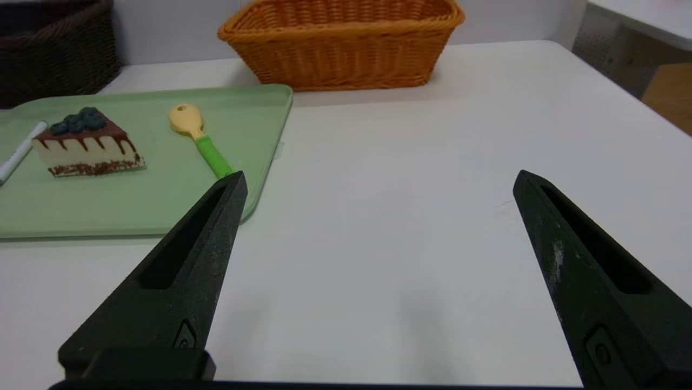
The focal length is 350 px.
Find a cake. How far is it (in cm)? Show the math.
Location: (85, 147)
Edges: (66, 117), (101, 173)
Span in the image = sqrt((101 - 66)^2 + (173 - 117)^2) = 66 px
Real span ≈ 5.9 cm
Depth = focal length * real span / span in the image = 350 * 5.9 / 66 = 31.3 cm
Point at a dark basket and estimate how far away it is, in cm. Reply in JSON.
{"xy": [58, 57], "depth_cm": 45.2}
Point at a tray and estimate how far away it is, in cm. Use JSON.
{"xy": [123, 203], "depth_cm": 30.8}
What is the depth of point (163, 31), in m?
0.585
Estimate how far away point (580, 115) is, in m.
0.373
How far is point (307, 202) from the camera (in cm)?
29.4
